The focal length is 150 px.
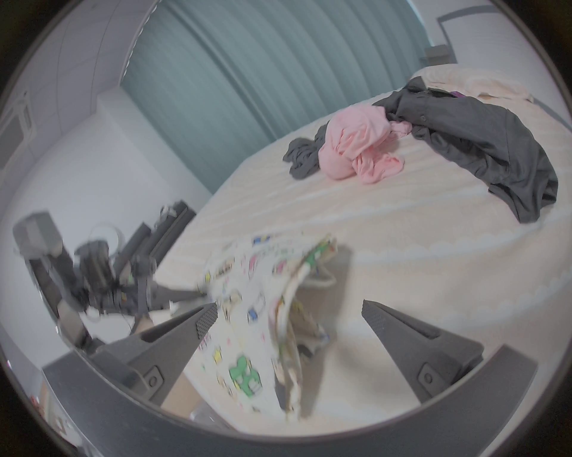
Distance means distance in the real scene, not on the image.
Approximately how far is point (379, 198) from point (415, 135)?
222mm

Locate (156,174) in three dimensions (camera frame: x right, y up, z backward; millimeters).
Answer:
(-1912, 808, -1790)

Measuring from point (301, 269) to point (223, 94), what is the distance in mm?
1949

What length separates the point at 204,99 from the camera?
1302 millimetres

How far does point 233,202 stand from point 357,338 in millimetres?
623

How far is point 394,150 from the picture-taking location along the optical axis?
263 millimetres

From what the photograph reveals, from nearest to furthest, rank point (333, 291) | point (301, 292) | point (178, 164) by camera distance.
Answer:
point (333, 291), point (301, 292), point (178, 164)

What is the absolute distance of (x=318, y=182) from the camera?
1.128 ft

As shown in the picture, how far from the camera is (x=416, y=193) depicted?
6.87 inches

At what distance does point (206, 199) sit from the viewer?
2433 millimetres

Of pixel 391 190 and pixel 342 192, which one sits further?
pixel 342 192

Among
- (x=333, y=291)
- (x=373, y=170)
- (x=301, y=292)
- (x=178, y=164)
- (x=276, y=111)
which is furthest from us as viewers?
(x=178, y=164)

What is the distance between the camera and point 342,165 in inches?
10.62

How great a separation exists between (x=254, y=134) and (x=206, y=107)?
698 millimetres

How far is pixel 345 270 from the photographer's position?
0.565 ft

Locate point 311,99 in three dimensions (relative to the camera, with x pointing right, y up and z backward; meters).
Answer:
(0.233, 1.163, -1.118)

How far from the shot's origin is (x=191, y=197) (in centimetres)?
222.1

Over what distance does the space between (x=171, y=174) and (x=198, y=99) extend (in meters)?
1.189

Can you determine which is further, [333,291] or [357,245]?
[357,245]

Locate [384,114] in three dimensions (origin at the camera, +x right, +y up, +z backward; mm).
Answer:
(238, 275, -275)

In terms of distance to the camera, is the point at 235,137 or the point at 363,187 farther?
the point at 235,137

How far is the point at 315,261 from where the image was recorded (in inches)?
5.70

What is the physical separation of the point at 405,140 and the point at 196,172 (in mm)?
2716
